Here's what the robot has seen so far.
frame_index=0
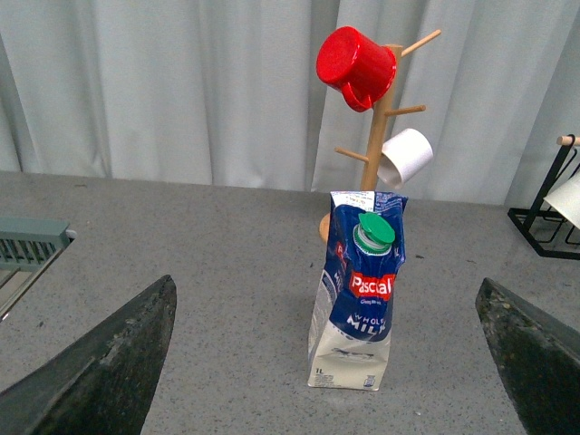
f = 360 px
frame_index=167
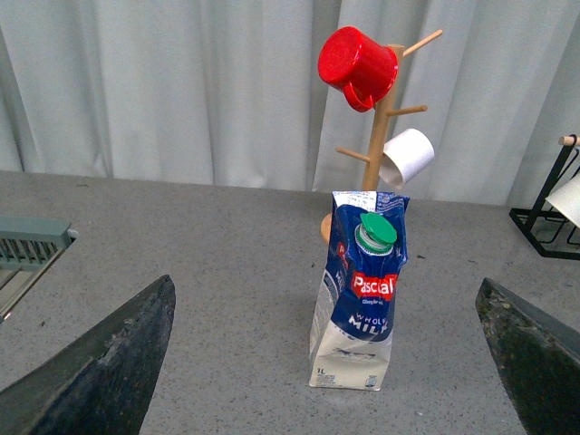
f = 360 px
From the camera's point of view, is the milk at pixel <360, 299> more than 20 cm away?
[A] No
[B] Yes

[B]

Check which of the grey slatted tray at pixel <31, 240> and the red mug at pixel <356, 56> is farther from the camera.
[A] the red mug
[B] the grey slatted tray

[B]

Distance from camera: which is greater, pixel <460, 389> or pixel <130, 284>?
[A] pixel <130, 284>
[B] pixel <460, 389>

[A]

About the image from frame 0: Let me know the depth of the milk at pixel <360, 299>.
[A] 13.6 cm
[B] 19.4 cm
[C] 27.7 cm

[C]

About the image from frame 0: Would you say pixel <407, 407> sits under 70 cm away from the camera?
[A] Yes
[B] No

[A]

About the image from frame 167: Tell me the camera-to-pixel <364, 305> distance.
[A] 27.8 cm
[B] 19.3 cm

[A]

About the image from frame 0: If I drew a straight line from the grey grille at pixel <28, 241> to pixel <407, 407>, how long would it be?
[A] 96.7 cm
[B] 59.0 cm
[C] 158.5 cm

[B]

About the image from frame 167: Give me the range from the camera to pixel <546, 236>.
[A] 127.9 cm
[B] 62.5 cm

[B]

